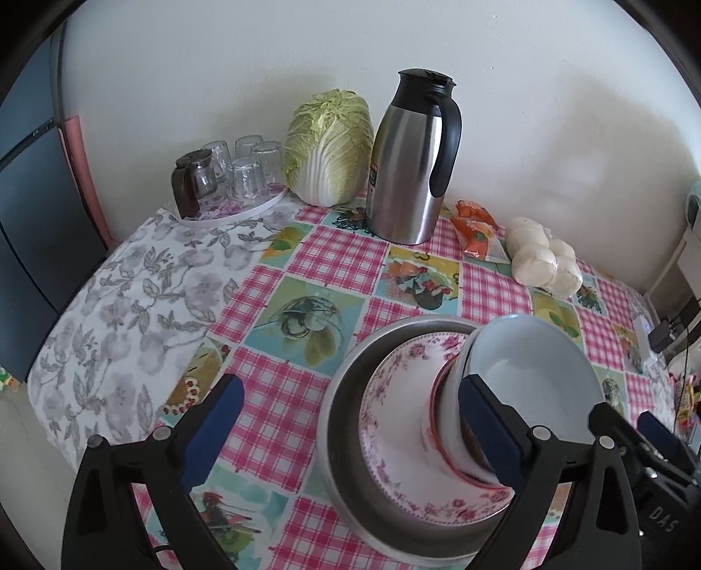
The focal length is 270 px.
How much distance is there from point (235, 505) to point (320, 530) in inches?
3.17

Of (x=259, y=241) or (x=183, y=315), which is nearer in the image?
(x=183, y=315)

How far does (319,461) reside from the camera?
16.6cm

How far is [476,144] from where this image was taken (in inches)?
16.77

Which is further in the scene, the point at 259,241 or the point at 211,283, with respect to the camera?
the point at 259,241

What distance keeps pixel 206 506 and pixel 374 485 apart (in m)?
0.161

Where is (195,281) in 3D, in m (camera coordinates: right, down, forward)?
(-0.224, -0.030, 0.344)

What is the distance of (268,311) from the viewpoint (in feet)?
1.056

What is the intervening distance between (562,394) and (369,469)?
0.148 m

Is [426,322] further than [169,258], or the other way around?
[169,258]

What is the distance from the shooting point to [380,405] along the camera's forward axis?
216 millimetres

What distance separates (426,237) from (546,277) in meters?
0.219

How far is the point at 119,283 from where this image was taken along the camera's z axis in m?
0.332

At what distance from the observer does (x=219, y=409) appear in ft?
0.276

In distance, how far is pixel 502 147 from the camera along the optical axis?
41.0cm

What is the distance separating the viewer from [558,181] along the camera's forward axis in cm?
40.4

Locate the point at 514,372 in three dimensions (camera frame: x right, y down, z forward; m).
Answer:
(0.112, 0.048, 0.154)

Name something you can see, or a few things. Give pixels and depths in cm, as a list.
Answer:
- pink-flowered plate [394, 395]: 22.9 cm
- pale blue bowl [529, 363]: 15.4 cm
- cabbage [329, 144]: 35.1 cm
- steel basin [346, 395]: 20.2 cm
- steel thermos jug [412, 162]: 32.7 cm
- orange packet [477, 228]: 39.9 cm
